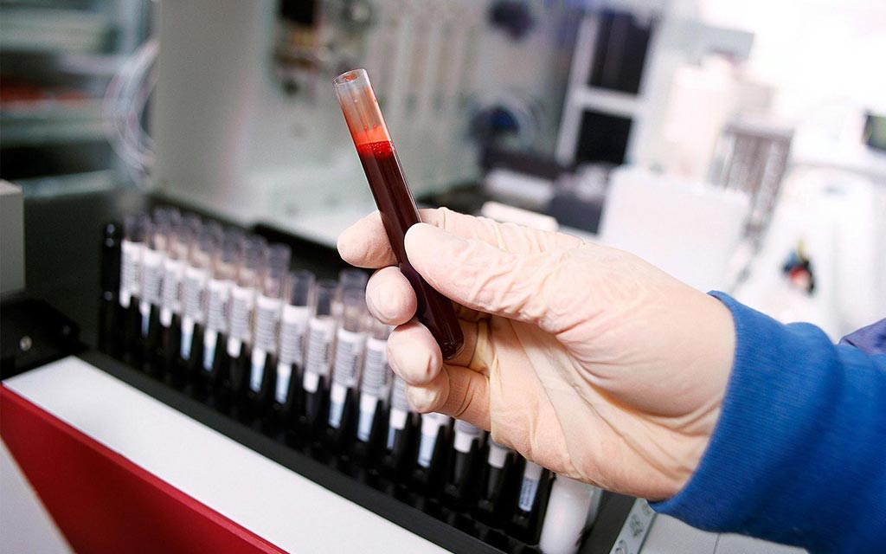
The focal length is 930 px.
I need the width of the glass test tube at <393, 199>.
about 1.2 cm
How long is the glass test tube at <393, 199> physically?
about 10.0 cm
